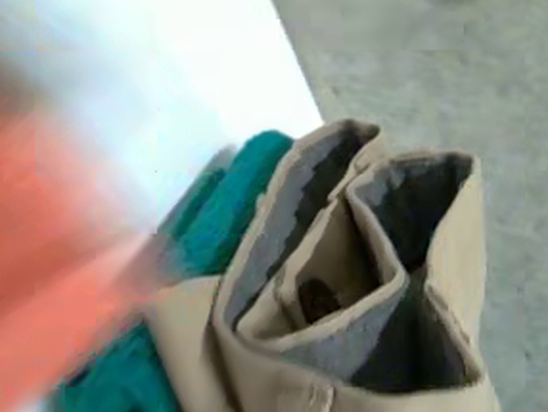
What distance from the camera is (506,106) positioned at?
1.909 ft

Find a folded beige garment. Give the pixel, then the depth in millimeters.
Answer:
(349, 409), 158 millimeters

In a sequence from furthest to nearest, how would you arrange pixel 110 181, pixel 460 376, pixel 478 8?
1. pixel 478 8
2. pixel 110 181
3. pixel 460 376

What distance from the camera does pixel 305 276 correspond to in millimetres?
241

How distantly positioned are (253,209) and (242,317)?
69 mm

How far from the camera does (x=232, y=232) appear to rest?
0.26m

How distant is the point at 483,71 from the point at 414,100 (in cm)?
5.3

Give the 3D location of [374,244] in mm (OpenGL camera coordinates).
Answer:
(29, -11, -236)

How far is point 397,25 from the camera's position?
57.2 cm

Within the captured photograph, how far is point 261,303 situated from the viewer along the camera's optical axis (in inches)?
8.56

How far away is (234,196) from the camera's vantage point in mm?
284

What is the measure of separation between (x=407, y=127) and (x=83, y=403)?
449 millimetres

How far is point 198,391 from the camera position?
0.19m

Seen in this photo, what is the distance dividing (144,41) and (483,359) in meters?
0.46

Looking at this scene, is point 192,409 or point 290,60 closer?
point 192,409

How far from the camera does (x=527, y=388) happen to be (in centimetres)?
67.8

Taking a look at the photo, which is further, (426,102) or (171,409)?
(426,102)

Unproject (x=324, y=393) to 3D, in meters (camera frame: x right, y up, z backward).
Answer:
(0.010, -0.037, -0.159)
